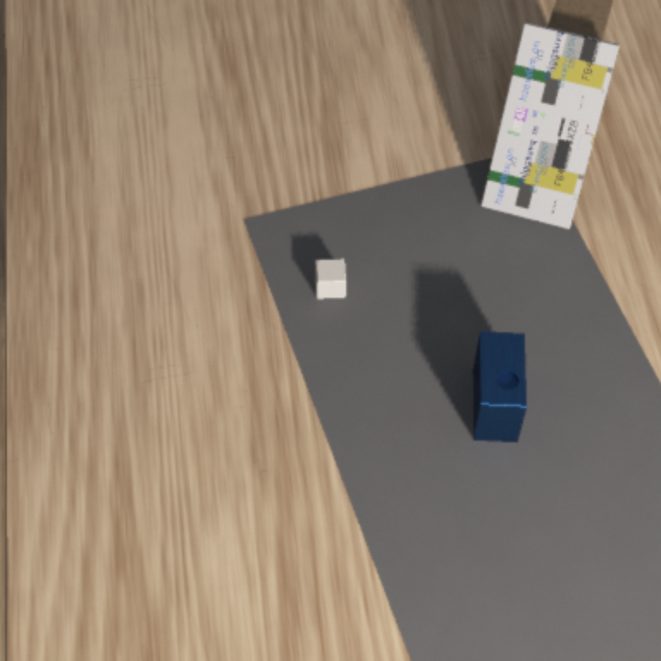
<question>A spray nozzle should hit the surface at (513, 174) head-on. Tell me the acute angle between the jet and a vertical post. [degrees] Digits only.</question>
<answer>62</answer>
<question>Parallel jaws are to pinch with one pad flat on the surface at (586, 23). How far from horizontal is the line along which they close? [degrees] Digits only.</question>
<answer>90</answer>
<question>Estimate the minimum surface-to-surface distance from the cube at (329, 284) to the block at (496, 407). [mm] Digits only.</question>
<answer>127</answer>
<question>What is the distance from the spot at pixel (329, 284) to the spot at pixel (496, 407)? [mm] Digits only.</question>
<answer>193</answer>
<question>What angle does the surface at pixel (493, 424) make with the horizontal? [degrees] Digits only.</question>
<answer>90</answer>
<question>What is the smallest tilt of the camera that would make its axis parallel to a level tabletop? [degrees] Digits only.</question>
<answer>56</answer>
